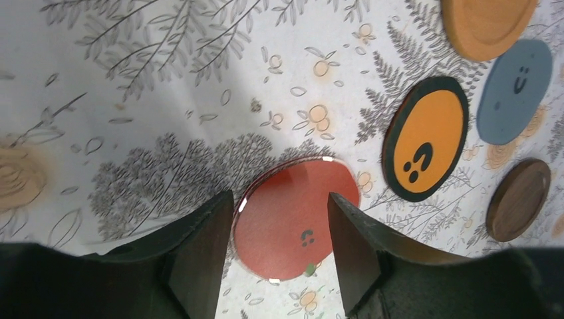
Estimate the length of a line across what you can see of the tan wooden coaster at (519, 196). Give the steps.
Physical span: about 8.7 cm
Edge pixels: (494, 238), (542, 161)
Span in the image = sqrt((542 - 494)^2 + (238 - 161)^2) = 91 px
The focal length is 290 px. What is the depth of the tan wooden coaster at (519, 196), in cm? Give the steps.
Depth = focal length * physical span / span in the image = 290 * 8.7 / 91 = 27.7 cm
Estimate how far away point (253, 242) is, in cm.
16.7
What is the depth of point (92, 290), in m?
0.045
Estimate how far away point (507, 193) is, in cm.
26.7
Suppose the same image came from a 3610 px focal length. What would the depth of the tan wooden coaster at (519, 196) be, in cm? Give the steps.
Depth = focal length * physical span / span in the image = 3610 * 8.7 / 91 = 345.1 cm
